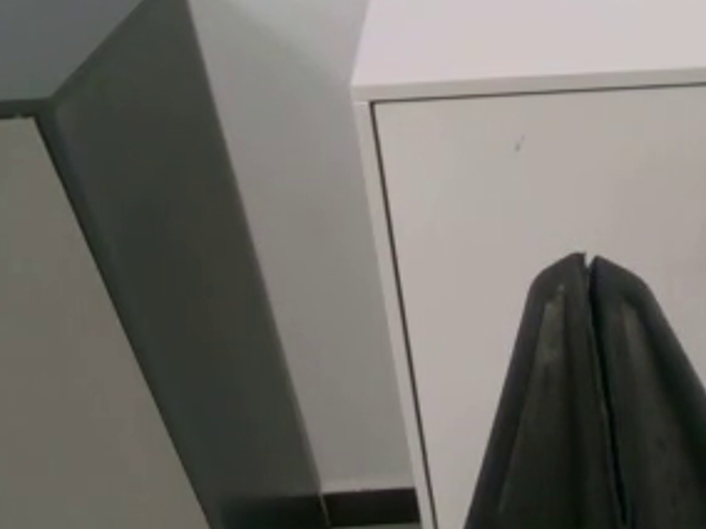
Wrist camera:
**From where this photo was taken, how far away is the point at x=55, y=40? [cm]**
Approximately 66.8 cm.

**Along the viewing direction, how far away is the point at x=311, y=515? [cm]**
The depth is 118.9 cm.

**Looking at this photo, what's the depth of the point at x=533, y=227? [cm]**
Maybe 59.3 cm.

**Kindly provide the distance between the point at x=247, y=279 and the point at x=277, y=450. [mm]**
It comes to 223 mm.

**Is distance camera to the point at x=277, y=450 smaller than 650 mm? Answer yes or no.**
no

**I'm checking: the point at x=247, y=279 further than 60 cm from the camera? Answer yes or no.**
yes

